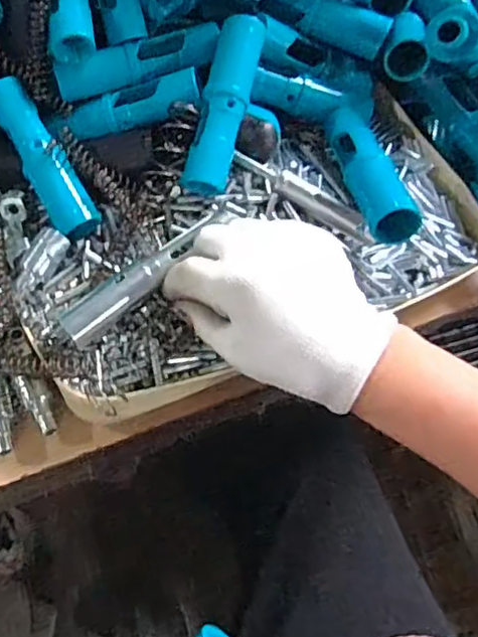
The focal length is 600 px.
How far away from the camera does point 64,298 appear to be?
1.245 feet

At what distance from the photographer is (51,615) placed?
0.89 m

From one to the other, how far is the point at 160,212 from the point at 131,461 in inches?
24.40

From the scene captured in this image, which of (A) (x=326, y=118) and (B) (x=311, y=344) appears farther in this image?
(A) (x=326, y=118)

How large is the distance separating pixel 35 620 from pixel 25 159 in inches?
29.31

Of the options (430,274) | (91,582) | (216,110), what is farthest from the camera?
(91,582)

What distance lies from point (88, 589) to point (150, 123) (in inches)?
29.41

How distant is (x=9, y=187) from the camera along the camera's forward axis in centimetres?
41.6

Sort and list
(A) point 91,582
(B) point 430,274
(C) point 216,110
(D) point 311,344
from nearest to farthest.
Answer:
1. (D) point 311,344
2. (C) point 216,110
3. (B) point 430,274
4. (A) point 91,582

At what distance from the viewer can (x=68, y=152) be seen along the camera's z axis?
0.40 m

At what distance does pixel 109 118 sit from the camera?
413 mm

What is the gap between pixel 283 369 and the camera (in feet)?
1.11

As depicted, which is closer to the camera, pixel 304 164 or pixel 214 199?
pixel 214 199

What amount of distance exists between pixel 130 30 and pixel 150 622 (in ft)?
2.67

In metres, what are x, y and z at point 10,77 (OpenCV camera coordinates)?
(-0.161, -0.170, 0.392)

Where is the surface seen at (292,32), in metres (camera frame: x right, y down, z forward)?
(0.038, -0.213, 0.440)

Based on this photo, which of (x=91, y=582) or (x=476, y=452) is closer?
(x=476, y=452)

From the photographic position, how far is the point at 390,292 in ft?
1.42

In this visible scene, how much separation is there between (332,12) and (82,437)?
35.3 centimetres

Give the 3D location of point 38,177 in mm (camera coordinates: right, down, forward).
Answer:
(-137, -96, 387)

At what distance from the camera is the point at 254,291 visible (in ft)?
1.03

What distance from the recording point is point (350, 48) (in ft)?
1.49

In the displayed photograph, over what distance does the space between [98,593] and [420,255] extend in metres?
0.73
